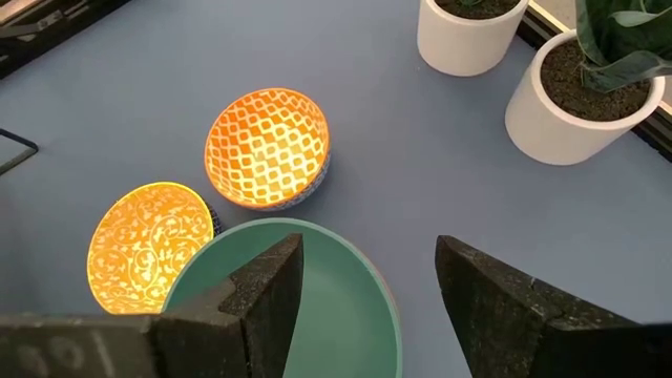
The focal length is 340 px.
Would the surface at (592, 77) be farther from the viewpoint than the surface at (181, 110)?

no

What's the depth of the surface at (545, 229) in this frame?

about 30.6cm

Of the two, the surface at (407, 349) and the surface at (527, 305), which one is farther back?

the surface at (407, 349)

